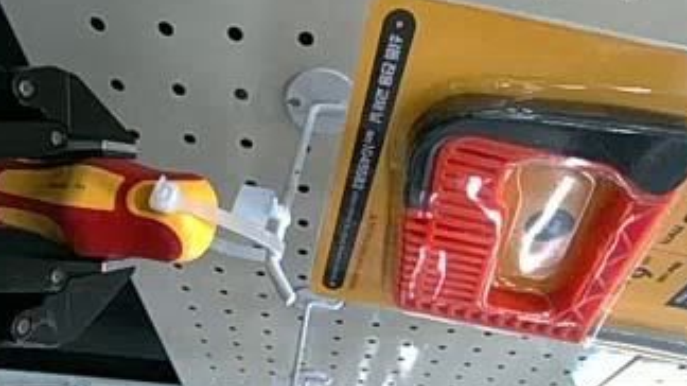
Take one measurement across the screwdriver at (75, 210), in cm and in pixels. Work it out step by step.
Actual span ≈ 2.4 cm
Opposite edges: (73, 250), (78, 163)
Span in the image = sqrt((78 - 73)^2 + (250 - 163)^2) = 87 px
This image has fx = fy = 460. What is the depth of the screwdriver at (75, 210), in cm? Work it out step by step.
Depth = focal length * actual span / span in the image = 460 * 2.4 / 87 = 12.7 cm
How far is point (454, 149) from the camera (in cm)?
12.2
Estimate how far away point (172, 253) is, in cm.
12.0
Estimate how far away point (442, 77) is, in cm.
11.8
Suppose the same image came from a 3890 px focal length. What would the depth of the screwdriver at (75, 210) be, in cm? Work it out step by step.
Depth = focal length * actual span / span in the image = 3890 * 2.4 / 87 = 107.3 cm
